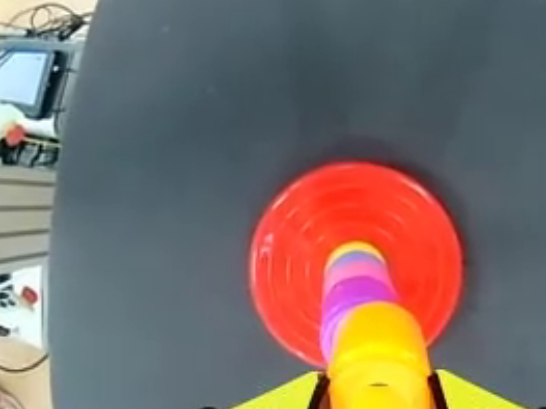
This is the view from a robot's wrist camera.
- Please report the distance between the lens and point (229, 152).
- Approximately 37.0 centimeters.
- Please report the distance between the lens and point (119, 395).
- Approximately 39.4 centimeters.
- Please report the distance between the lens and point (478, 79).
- Approximately 33.6 centimeters.
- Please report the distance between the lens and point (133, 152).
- Approximately 38.5 centimeters.
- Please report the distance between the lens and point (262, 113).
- Approximately 36.6 centimeters.
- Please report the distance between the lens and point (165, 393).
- Approximately 38.5 centimeters.
